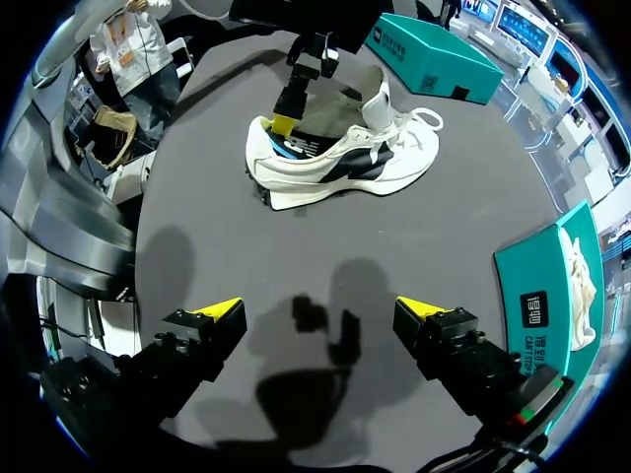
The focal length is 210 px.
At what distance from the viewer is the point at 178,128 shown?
0.372m

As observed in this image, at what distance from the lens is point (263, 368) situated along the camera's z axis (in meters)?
0.216

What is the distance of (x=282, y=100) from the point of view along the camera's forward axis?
0.552 feet

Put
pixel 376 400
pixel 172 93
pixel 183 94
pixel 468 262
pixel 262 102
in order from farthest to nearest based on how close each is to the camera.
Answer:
pixel 172 93 → pixel 183 94 → pixel 262 102 → pixel 468 262 → pixel 376 400

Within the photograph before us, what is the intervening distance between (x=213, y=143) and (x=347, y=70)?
1.243ft

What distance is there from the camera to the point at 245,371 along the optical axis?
0.701 feet

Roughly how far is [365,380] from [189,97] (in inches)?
28.98

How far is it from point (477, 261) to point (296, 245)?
0.280 meters

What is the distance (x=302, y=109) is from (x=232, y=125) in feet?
0.858

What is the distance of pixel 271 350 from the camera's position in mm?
225

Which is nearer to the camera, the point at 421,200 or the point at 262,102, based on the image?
the point at 421,200

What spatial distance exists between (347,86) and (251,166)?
0.337 meters

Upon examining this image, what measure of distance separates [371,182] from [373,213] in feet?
0.141

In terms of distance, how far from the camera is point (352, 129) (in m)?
0.201

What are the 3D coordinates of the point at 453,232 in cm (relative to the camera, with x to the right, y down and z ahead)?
(20.4, 0.8, 27.5)

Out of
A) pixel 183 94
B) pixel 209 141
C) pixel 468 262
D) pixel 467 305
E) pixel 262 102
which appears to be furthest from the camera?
pixel 183 94

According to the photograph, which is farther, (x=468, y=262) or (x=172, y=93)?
(x=172, y=93)

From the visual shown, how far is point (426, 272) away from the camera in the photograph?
0.256 meters

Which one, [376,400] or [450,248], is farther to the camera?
[450,248]

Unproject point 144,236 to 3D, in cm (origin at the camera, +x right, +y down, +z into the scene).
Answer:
(-31.8, 1.7, 28.1)

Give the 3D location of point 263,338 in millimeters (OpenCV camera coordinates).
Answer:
(-71, 141, 231)

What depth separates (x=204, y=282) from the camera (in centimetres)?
25.6

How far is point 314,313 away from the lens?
0.242 m
